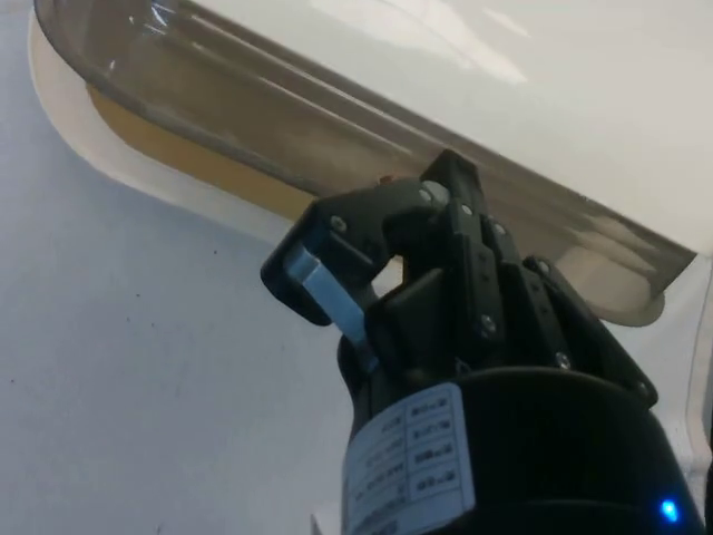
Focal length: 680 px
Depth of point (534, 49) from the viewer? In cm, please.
24.4

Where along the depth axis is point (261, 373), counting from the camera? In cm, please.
60.1

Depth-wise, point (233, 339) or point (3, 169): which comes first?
point (3, 169)

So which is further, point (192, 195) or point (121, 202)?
point (121, 202)

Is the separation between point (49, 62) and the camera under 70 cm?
Yes

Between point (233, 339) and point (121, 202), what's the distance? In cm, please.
14.7

